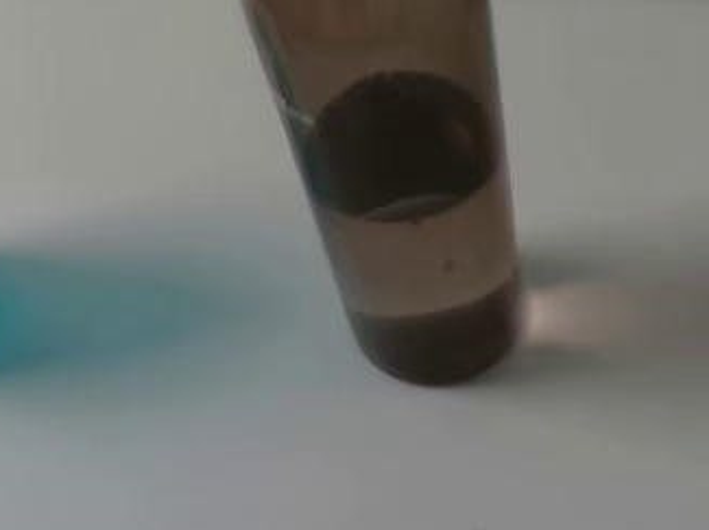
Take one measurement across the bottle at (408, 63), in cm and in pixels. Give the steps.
Physical span ≈ 5.9 cm
Edge pixels: (269, 78), (495, 55)
Apparent span = sqrt((495 - 269)^2 + (78 - 55)^2) = 227 px
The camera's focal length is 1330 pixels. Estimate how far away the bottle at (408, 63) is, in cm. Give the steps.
Depth = focal length * physical span / apparent span = 1330 * 5.9 / 227 = 34.6 cm
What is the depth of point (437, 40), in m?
0.336
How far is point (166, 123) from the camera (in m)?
0.534
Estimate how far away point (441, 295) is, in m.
0.415
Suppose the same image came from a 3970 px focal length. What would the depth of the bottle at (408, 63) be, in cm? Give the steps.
Depth = focal length * physical span / apparent span = 3970 * 5.9 / 227 = 103.2 cm
